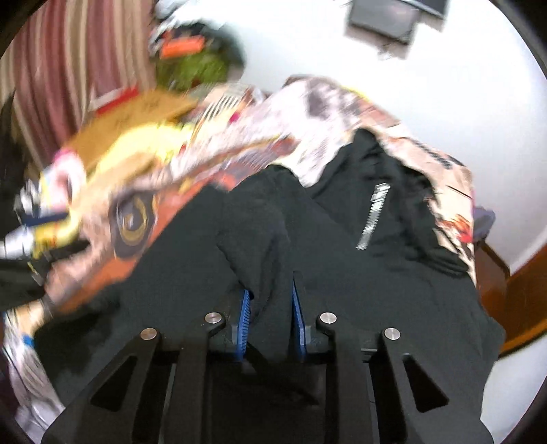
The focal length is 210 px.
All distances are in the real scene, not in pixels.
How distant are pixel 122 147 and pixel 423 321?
60.5 centimetres

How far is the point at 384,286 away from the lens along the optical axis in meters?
0.204

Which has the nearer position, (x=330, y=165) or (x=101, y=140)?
(x=330, y=165)

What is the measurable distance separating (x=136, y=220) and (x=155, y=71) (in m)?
1.609

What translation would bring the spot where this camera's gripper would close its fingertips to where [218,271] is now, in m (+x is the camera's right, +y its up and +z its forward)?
(-0.053, -0.013, 0.092)

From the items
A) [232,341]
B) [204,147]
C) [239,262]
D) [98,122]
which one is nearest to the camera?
[232,341]

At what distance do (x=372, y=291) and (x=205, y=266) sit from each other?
0.184 meters

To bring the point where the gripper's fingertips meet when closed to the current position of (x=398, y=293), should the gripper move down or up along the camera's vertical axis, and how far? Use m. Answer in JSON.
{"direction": "down", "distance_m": 0.040}

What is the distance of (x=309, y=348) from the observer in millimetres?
64

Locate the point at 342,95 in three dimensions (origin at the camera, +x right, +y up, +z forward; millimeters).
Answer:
(246, 425, 566)

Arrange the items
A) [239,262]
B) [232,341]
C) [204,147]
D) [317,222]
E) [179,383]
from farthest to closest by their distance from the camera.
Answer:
[204,147] > [317,222] > [239,262] > [232,341] > [179,383]

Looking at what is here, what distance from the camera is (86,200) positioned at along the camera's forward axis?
11.69 inches

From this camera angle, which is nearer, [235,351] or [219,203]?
[235,351]

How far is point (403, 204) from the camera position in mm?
260

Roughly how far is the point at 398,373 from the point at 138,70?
1.892 m

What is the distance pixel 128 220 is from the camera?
31.9cm

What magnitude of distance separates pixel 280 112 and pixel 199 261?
45.1 cm

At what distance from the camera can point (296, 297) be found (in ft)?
0.299

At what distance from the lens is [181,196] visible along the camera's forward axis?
35.3 centimetres

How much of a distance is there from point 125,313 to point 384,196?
370 mm

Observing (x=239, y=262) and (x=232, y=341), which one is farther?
(x=239, y=262)

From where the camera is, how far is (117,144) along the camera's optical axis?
0.379m

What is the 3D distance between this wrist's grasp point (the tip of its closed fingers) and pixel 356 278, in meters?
0.127

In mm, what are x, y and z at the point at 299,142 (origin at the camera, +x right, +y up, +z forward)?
(77, 198, 476)

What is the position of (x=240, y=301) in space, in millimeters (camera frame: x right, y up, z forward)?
(-12, -33, 87)

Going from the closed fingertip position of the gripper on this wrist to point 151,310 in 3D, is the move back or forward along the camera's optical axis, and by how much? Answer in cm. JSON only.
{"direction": "forward", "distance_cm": 5.7}

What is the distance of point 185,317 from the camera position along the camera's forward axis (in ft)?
0.601
